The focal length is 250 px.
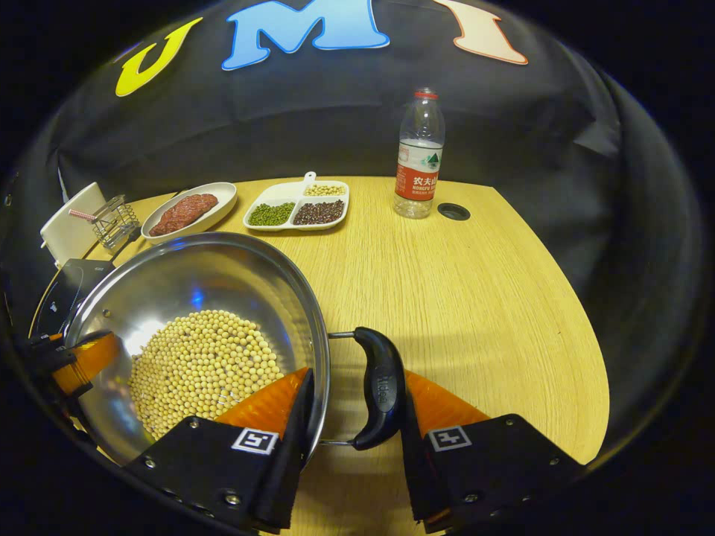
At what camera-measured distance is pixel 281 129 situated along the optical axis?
1.312ft

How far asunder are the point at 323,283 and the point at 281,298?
0.077m

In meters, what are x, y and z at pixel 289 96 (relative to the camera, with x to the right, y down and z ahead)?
(-0.130, -0.391, 0.344)

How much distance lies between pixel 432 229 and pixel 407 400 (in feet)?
0.905

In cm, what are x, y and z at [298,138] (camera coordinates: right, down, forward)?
(-11.9, -30.4, 41.7)

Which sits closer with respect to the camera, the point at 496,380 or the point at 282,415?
the point at 282,415

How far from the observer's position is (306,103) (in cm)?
35.9

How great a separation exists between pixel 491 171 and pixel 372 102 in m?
0.295

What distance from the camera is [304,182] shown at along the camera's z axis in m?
0.416

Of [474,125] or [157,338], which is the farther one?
[474,125]

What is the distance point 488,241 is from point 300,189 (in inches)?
12.79

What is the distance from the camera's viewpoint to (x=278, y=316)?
0.187 m

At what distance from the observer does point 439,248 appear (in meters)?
0.293

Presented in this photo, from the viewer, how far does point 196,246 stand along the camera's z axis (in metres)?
0.195

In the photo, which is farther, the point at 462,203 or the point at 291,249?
the point at 462,203

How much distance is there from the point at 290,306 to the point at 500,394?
7.73 inches

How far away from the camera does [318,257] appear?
283mm

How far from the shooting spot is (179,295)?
8.02 inches

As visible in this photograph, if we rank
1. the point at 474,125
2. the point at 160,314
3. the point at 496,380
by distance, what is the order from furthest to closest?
the point at 474,125
the point at 160,314
the point at 496,380

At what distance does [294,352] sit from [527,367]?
8.34 inches

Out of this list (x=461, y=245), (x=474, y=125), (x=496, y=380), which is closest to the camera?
(x=496, y=380)

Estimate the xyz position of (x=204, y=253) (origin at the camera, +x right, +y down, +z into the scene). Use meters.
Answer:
(-0.148, -0.017, 0.198)

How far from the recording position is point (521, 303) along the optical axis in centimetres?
22.1
